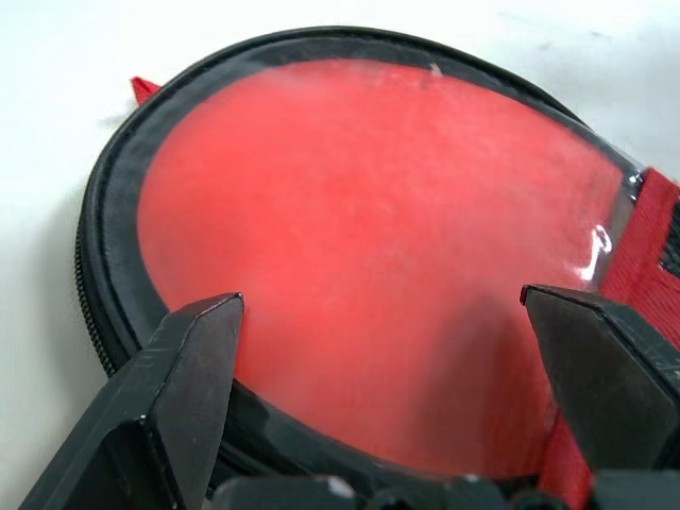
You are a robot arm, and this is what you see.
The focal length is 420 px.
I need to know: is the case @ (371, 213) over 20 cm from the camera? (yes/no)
No
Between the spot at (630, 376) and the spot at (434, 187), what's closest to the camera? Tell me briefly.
The closer one is the spot at (630, 376).
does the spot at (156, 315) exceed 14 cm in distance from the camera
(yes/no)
No
